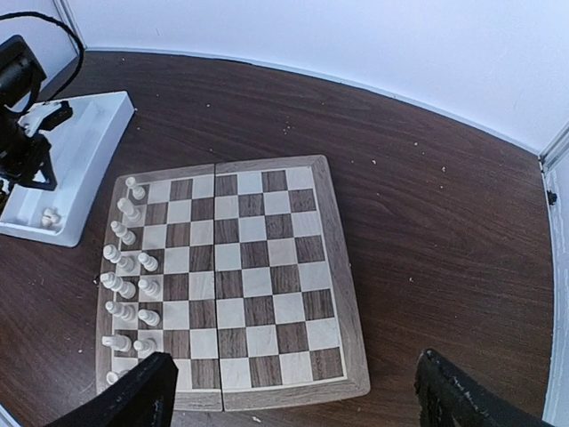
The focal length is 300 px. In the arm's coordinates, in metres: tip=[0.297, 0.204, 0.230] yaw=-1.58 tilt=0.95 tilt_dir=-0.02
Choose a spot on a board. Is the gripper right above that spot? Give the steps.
Board: pixel (260, 329)
Going straight down, the gripper lands at: (291, 372)
Gap right in the picture ≈ -0.030 m
Gap up in the picture ≈ 0.043 m
Picture right, in the arm's axes = (cos(yaw), sin(yaw)) = (cos(-1.58), sin(-1.58)) = (-0.009, -1.000)
Picture up, in the arm's axes = (-sin(yaw), cos(yaw)) = (1.000, -0.009)
Move = gap right × picture right + gap up × picture up = -0.030 × (-0.009, -1.000) + 0.043 × (1.000, -0.009) = (0.043, 0.030) m
New position = tip + move = (0.297, 0.204) + (0.043, 0.030) = (0.340, 0.234) m
Length of the move = √(0.043² + 0.030²) = 0.052 m
Lined up (within 0.02 m)? 0.052 ≥ 0.02, so no
